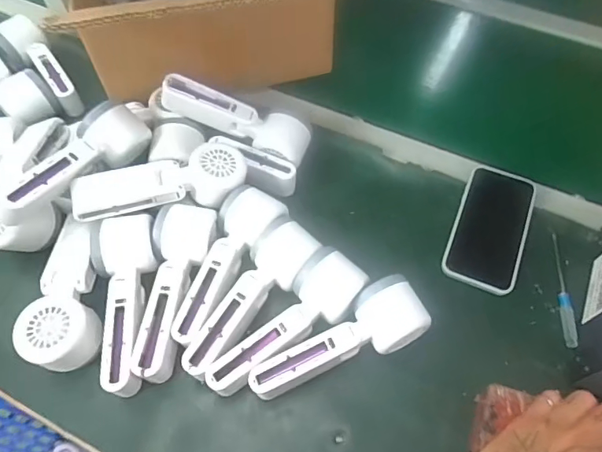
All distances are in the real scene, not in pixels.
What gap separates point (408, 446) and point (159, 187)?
0.33 meters

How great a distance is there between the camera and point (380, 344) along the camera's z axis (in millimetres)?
424

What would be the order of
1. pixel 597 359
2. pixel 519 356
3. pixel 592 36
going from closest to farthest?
1. pixel 597 359
2. pixel 519 356
3. pixel 592 36

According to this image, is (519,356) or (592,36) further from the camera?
(592,36)

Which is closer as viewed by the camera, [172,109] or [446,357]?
[446,357]

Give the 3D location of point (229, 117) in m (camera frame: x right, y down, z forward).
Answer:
(-0.079, -0.121, 0.523)

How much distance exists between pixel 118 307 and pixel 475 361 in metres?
0.34

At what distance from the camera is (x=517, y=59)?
1.24 m

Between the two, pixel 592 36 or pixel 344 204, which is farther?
pixel 592 36

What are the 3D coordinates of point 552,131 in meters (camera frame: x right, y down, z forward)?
(0.635, -0.238, 1.152)

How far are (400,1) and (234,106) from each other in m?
0.89

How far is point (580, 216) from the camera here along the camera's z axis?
0.52 metres

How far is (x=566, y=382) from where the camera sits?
0.43 metres

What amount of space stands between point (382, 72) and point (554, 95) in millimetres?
464

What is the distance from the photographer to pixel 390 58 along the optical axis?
1.30 metres

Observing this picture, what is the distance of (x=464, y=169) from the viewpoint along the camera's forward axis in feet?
1.79

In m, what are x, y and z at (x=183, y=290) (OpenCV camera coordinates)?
(-0.108, 0.059, 0.444)

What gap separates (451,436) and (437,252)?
178 millimetres

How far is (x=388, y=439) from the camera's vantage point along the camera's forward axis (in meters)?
0.41

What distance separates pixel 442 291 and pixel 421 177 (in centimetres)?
14.3

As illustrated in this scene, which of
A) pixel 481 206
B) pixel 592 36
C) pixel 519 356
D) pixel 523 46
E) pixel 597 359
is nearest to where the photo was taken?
pixel 597 359

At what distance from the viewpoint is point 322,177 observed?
537 millimetres

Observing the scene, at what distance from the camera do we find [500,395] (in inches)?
15.33
